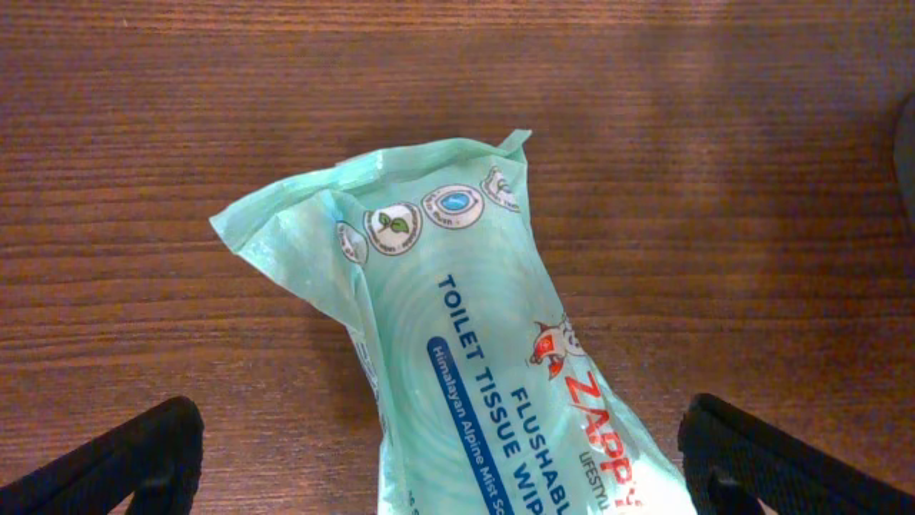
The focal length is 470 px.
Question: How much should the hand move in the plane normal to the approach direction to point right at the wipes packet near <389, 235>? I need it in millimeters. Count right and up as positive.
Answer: [-15, 29]

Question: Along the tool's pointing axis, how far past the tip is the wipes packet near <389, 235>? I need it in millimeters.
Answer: 29

